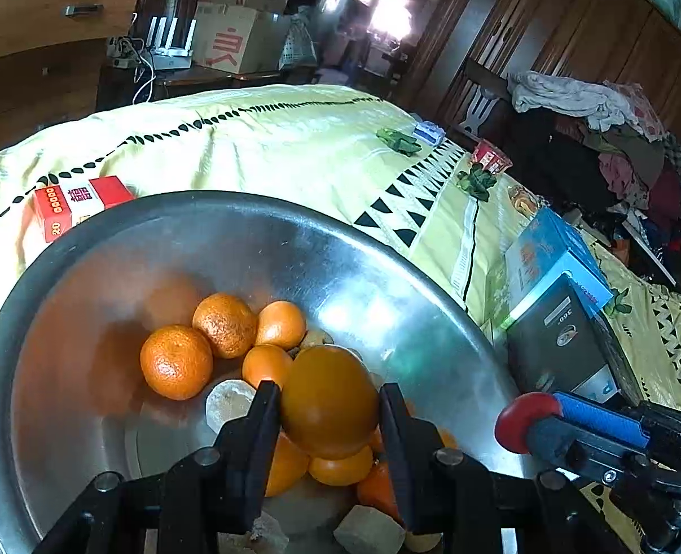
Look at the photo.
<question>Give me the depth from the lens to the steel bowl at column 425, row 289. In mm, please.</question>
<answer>253 mm</answer>
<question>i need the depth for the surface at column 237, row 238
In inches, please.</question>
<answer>8.5 in</answer>
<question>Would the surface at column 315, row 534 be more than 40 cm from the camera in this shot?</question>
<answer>Nope</answer>
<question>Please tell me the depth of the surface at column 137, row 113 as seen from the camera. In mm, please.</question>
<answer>425 mm</answer>
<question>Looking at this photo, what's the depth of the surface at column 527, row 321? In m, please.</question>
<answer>0.321 m</answer>
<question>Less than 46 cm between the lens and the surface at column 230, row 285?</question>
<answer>Yep</answer>
